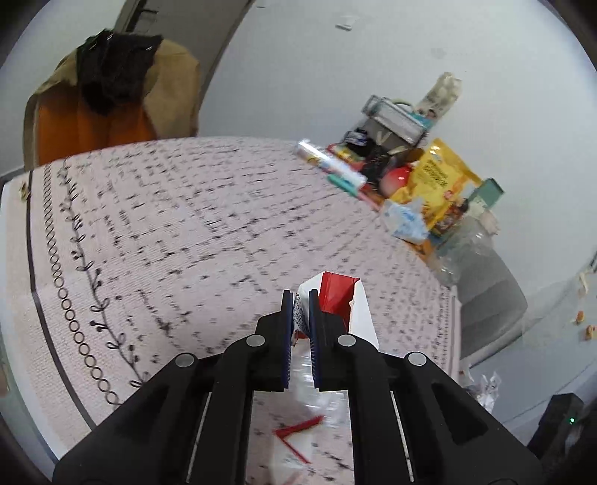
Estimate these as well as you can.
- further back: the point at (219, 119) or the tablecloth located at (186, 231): point at (219, 119)
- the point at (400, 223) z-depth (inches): 20
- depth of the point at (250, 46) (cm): 111
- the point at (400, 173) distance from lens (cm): 69
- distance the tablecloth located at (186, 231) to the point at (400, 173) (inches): 27
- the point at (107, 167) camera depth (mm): 228
